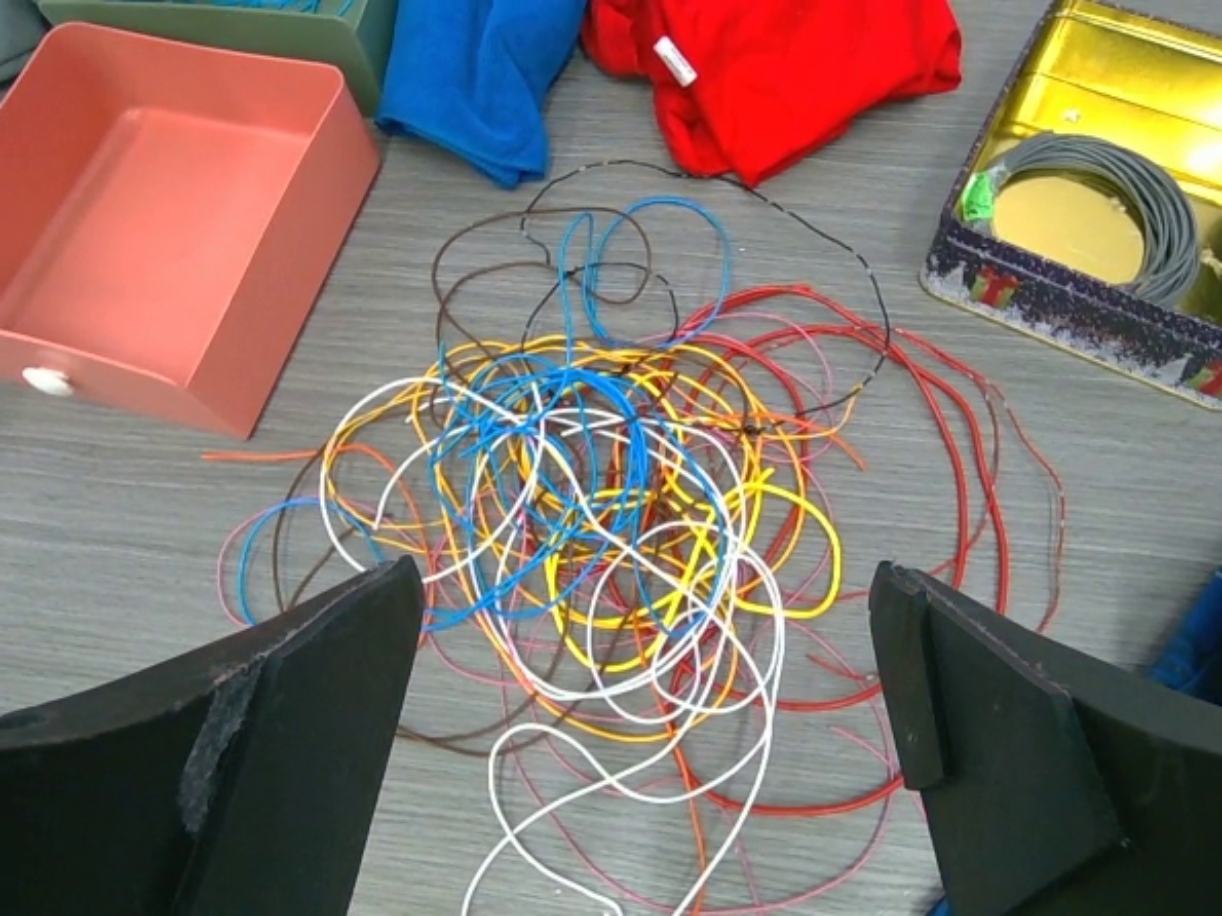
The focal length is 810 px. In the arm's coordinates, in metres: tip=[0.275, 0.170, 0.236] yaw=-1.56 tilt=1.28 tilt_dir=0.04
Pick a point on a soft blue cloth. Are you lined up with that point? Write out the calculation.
Soft blue cloth: pixel (477, 62)
Where the gripper would land, going straight down: (692, 724)
Gap right in the picture: about -0.113 m
Gap up in the picture: about 0.342 m
Picture right, in the arm's axes = (cos(yaw), sin(yaw)) = (cos(-1.56), sin(-1.56)) = (0.011, -1.000)
Picture up, in the arm's axes = (-sin(yaw), cos(yaw)) = (1.000, 0.011)
Move = gap right * picture right + gap up * picture up = -0.113 * (0.011, -1.000) + 0.342 * (1.000, 0.011) = (0.341, 0.117) m
Goal = tip + move = (0.275, 0.170) + (0.341, 0.117) = (0.616, 0.287) m
Length of the move = sqrt(0.341^2 + 0.117^2) = 0.361 m
Lined up (within 0.02 m)? 0.361 >= 0.02, so no
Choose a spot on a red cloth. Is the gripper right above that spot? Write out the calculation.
Red cloth: pixel (787, 70)
Where the gripper would land, going straight down: (692, 724)
Gap right in the picture: about 0.055 m
Gap up in the picture: about 0.339 m
Picture right, in the arm's axes = (cos(yaw), sin(yaw)) = (cos(-1.56), sin(-1.56)) = (0.011, -1.000)
Picture up, in the arm's axes = (-sin(yaw), cos(yaw)) = (1.000, 0.011)
Move = gap right * picture right + gap up * picture up = 0.055 * (0.011, -1.000) + 0.339 * (1.000, 0.011) = (0.340, -0.051) m
Goal = tip + move = (0.275, 0.170) + (0.340, -0.051) = (0.615, 0.119) m
Length of the move = sqrt(0.340^2 + (-0.051)^2) = 0.344 m
Lined up (within 0.02 m)? 0.344 >= 0.02, so no
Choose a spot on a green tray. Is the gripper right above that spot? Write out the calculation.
Green tray: pixel (354, 42)
Where the gripper would land, going straight down: (692, 724)
Gap right in the picture: about -0.180 m
Gap up in the picture: about 0.351 m
Picture right, in the arm's axes = (cos(yaw), sin(yaw)) = (cos(-1.56), sin(-1.56)) = (0.011, -1.000)
Picture up, in the arm's axes = (-sin(yaw), cos(yaw)) = (1.000, 0.011)
Move = gap right * picture right + gap up * picture up = -0.180 * (0.011, -1.000) + 0.351 * (1.000, 0.011) = (0.349, 0.184) m
Goal = tip + move = (0.275, 0.170) + (0.349, 0.184) = (0.624, 0.354) m
Length of the move = sqrt(0.349^2 + 0.184^2) = 0.395 m
Lined up (within 0.02 m)? 0.395 >= 0.02, so no
